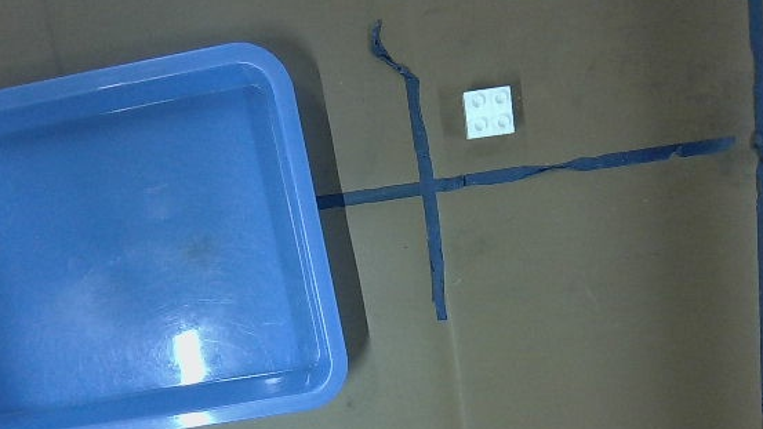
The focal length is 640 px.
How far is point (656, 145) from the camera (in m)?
0.453
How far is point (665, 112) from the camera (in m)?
0.448
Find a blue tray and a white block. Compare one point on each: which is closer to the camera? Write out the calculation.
Blue tray: at (140, 288), depth ~ 49.3 cm
White block: at (489, 116), depth ~ 43.4 cm
Depths: 43.4 < 49.3
Answer: white block
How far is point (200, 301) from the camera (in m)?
0.493
